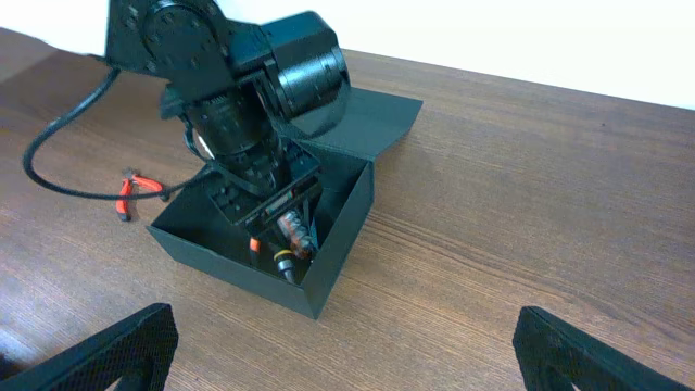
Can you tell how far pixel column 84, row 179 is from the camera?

Close to 0.560 m.

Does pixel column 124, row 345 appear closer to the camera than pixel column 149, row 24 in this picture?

Yes.

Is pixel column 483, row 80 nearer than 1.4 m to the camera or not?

Yes.

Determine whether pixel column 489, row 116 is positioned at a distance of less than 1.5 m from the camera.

Yes.

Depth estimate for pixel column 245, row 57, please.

I'd estimate 0.241 m.

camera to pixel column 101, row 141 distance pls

0.620 m.

